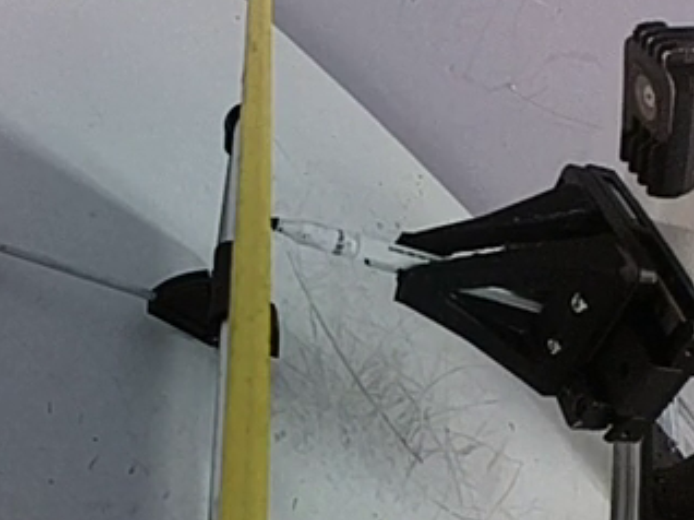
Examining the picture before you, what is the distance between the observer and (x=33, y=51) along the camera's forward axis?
0.429 metres

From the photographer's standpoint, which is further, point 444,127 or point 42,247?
point 444,127

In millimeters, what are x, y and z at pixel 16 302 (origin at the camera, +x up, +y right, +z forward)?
(-17, -147, 309)

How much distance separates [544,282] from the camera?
25.4 cm

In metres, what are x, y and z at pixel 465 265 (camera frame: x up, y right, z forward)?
(-0.002, 0.042, 0.258)

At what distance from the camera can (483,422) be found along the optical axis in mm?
505

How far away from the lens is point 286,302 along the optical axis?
439mm

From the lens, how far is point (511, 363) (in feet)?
0.903

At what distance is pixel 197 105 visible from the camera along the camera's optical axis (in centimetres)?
51.0

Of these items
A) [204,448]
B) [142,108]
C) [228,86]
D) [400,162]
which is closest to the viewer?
[204,448]

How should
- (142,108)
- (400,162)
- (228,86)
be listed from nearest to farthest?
(142,108)
(228,86)
(400,162)

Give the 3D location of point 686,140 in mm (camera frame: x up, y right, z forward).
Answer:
(39, 109, 221)

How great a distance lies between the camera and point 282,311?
0.433 m

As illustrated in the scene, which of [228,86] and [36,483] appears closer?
[36,483]

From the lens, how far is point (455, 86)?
0.693 metres

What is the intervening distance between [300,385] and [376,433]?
5.6 centimetres

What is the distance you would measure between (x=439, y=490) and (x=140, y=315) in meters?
0.207

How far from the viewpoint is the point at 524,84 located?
675 millimetres

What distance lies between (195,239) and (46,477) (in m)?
0.184

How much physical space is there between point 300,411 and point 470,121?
40.4 centimetres

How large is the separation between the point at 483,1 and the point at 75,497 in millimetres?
562

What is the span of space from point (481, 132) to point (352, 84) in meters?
0.133

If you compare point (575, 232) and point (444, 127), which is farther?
point (444, 127)
